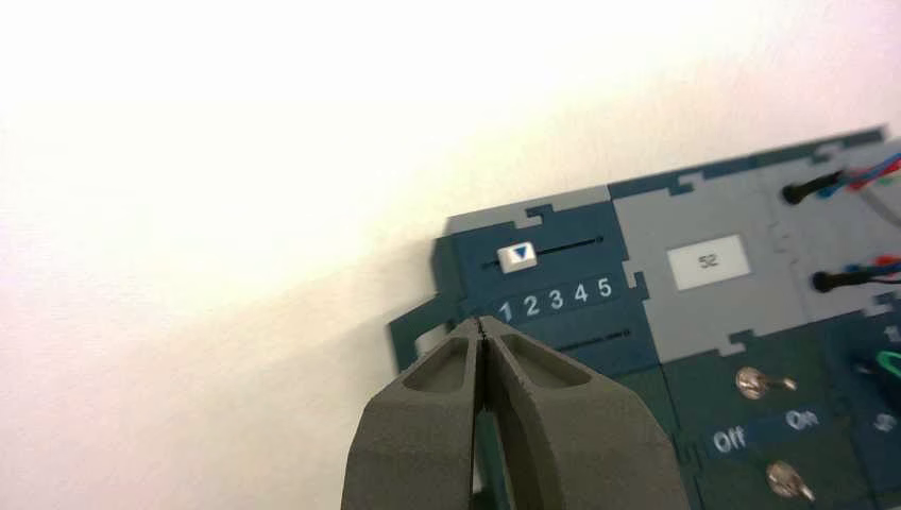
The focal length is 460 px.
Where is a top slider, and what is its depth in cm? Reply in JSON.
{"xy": [519, 256], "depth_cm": 25.4}
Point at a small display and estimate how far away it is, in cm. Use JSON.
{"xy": [709, 262], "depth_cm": 27.1}
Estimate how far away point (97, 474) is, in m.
0.302
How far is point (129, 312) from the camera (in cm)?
31.9
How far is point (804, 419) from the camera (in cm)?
25.9
